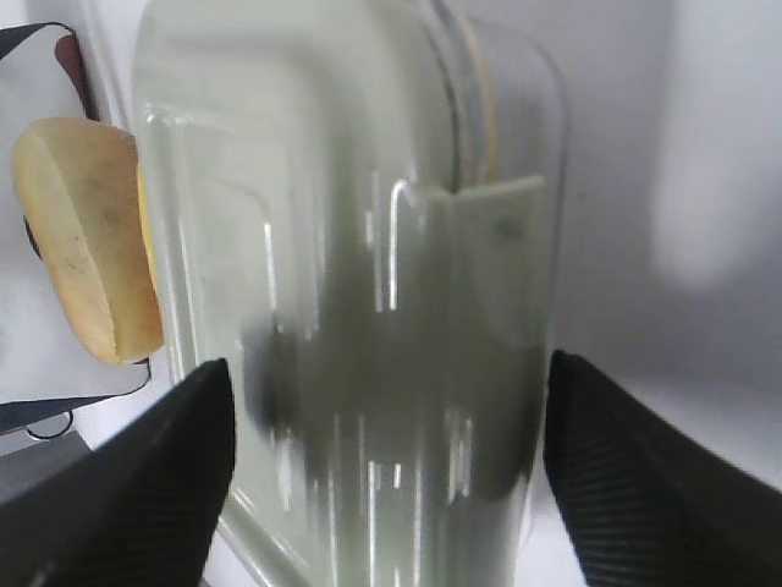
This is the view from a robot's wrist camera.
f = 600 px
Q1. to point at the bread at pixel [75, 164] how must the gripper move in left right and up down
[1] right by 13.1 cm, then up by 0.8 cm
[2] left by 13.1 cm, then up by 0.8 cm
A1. 2

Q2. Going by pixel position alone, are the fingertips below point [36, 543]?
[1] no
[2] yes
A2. 1

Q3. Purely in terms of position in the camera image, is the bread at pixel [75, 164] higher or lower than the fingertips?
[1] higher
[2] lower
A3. 1

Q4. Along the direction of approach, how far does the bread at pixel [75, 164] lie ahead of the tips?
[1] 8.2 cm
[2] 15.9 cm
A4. 2

